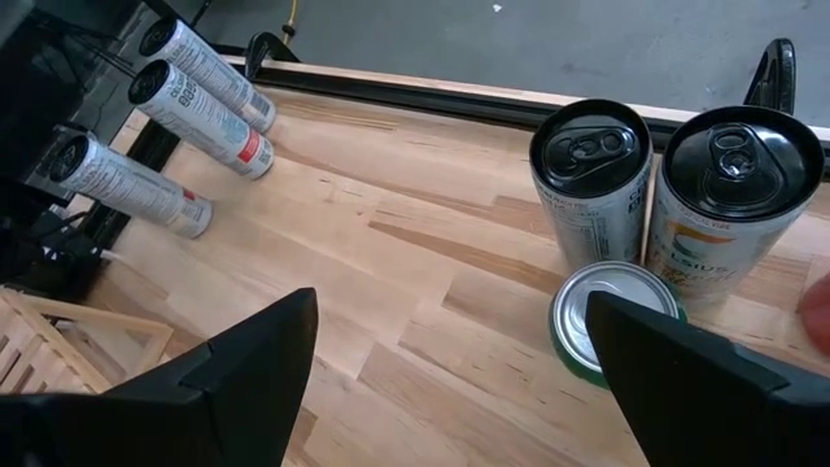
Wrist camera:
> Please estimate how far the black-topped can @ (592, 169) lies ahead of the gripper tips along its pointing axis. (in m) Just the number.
0.095
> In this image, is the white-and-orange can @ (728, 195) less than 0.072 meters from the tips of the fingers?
no
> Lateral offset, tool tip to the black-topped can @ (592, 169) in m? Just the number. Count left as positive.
-0.067
